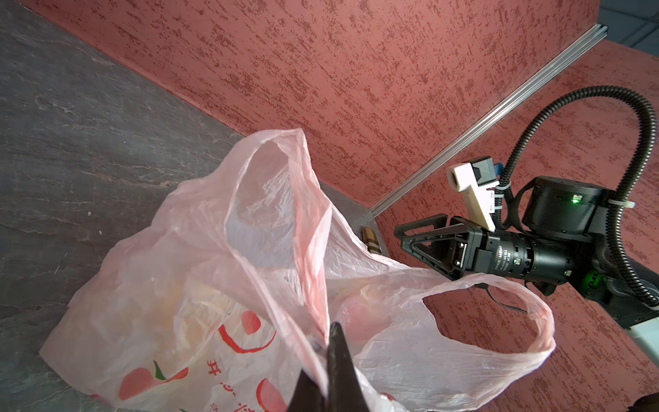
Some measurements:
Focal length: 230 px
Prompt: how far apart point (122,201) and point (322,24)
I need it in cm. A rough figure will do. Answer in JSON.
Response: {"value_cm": 54}

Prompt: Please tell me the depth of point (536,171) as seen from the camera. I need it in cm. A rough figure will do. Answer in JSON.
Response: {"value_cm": 75}

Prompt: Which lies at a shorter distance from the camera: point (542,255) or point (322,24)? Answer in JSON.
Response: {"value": "point (542,255)"}

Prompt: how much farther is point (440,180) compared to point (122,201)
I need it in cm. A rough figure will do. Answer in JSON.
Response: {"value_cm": 62}

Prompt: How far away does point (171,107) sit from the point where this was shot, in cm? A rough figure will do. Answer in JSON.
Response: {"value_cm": 53}

